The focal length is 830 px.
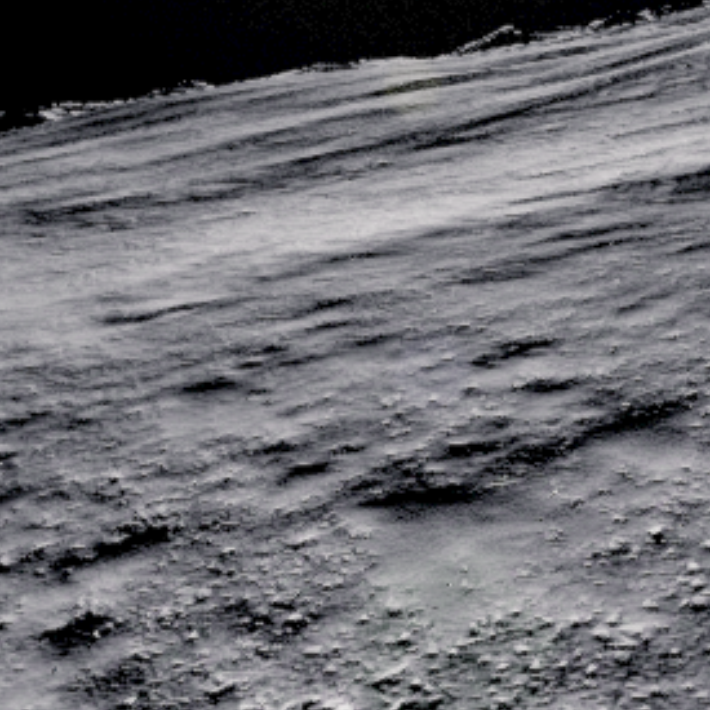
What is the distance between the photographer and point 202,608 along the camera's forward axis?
5.68m

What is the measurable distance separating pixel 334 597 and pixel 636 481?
6.97 ft

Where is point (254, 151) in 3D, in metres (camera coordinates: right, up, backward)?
(-4.78, 9.90, -39.03)

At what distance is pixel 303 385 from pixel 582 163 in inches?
486

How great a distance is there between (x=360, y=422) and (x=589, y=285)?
3.93m

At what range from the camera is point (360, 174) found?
26294 mm

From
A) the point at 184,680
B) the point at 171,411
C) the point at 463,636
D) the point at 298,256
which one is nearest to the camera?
the point at 463,636

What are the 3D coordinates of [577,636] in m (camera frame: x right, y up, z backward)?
(1.16, -1.41, -4.50)

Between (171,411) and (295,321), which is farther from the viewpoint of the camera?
(295,321)

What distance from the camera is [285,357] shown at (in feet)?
33.4

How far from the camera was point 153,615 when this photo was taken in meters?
5.75

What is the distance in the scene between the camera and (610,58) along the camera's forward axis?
52040 mm

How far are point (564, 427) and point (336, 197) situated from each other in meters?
17.1

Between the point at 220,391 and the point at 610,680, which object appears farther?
the point at 220,391

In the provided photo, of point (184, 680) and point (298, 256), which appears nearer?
point (184, 680)

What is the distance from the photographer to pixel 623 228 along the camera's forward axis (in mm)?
12386

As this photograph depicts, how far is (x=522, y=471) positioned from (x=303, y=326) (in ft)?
18.1

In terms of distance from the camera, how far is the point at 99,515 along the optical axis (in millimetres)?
7350

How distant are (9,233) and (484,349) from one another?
75.2 feet

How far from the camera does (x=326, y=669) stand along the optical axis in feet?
15.8

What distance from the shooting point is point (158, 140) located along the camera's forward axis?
59.5 meters

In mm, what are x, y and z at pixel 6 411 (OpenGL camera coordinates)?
(-4189, -590, -10691)

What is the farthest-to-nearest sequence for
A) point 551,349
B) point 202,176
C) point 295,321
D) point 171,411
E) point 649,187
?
point 202,176
point 649,187
point 295,321
point 171,411
point 551,349
